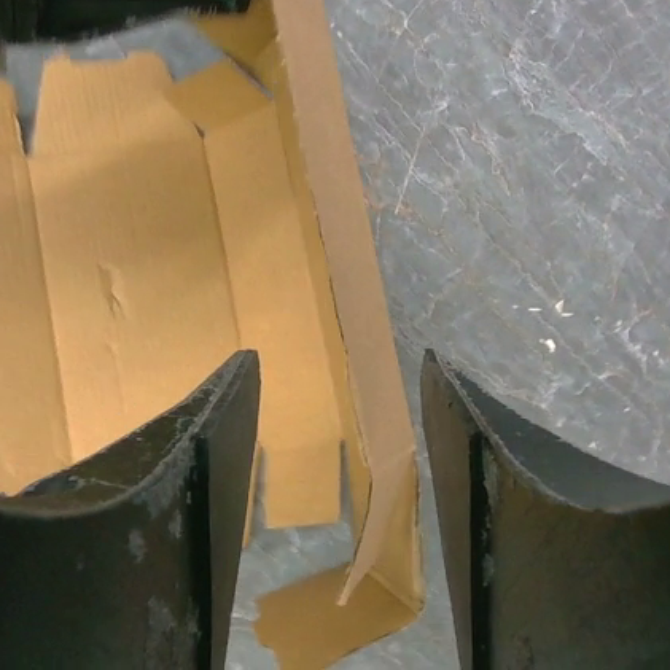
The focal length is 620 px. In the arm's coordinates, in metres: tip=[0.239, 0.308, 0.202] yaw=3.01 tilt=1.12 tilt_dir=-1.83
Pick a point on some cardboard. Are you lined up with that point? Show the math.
Cardboard: at (179, 225)
Spot straight below the gripper: (250, 401)
Gap right in the picture ≈ -0.042 m
Gap up in the picture ≈ 0.093 m
Picture right, in the arm's axes = (cos(yaw), sin(yaw)) = (cos(3.01), sin(3.01)) = (-0.991, 0.131)
Picture up, in the arm's axes = (-sin(yaw), cos(yaw)) = (-0.131, -0.991)
Move = gap right × picture right + gap up × picture up = -0.042 × (-0.991, 0.131) + 0.093 × (-0.131, -0.991) = (0.029, -0.098) m
Goal = tip + move = (0.239, 0.308) + (0.029, -0.098) = (0.268, 0.210) m
Distance to move = √(0.029² + (-0.098)²) = 0.102 m
Lined up (within 0.02 m)? 0.102 ≥ 0.02, so no
